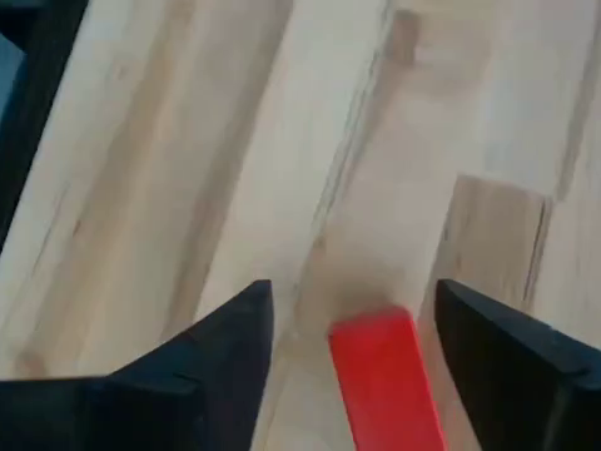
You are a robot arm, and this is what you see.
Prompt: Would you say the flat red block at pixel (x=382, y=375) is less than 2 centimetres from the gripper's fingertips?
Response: no

